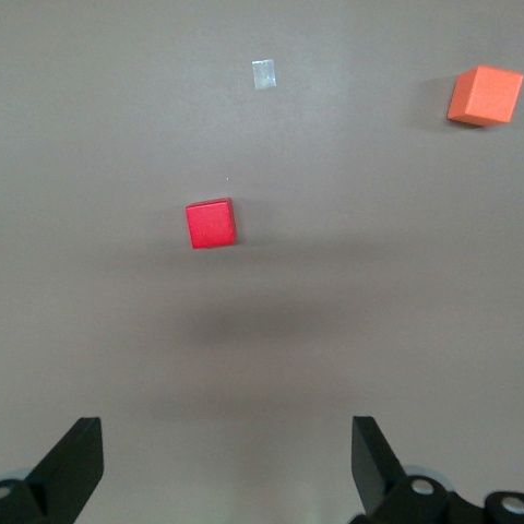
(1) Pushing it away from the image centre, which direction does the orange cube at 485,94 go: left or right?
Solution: right
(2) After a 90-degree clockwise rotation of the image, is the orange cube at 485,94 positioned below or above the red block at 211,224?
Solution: below
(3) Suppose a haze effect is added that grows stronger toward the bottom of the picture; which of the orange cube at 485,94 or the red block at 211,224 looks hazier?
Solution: the red block
